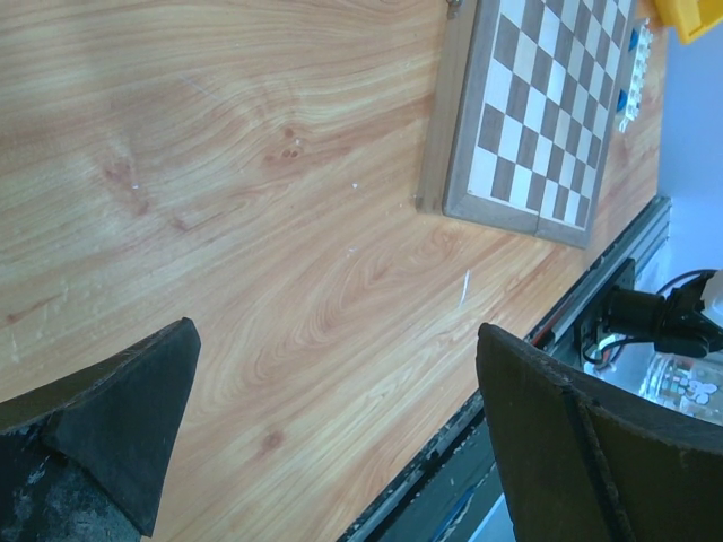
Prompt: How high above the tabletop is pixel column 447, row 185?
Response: 0.023 m

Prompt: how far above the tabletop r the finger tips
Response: 0.110 m

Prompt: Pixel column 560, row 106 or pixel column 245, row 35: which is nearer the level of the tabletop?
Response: Pixel column 245, row 35

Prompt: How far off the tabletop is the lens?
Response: 0.212 m

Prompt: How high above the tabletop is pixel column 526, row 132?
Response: 0.025 m

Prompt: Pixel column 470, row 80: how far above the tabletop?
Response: 0.024 m

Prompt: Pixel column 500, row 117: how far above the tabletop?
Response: 0.025 m

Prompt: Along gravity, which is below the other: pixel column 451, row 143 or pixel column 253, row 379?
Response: Pixel column 253, row 379

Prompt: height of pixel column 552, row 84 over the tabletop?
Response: 0.025 m

